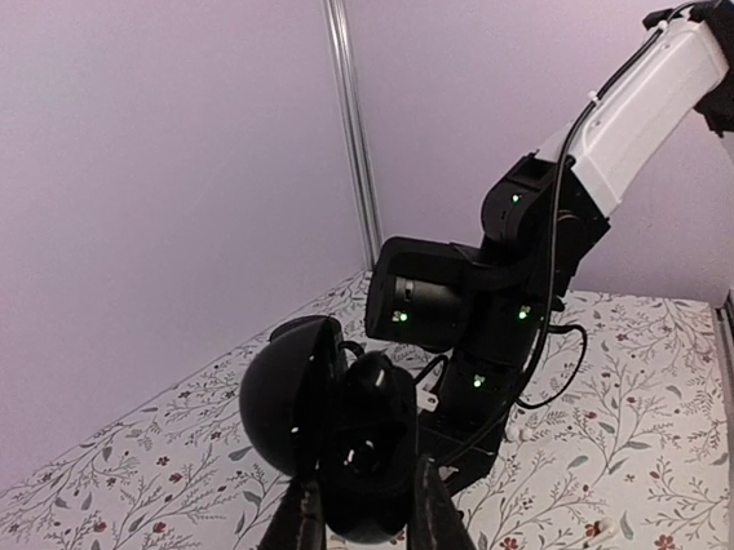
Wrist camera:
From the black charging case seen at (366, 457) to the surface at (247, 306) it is 0.673 metres.
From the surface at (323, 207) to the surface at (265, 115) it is 0.221 metres.
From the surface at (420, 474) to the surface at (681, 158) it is 0.726 metres.
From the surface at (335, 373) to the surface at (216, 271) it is 0.613 metres.
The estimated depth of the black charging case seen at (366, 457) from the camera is 0.086 metres.
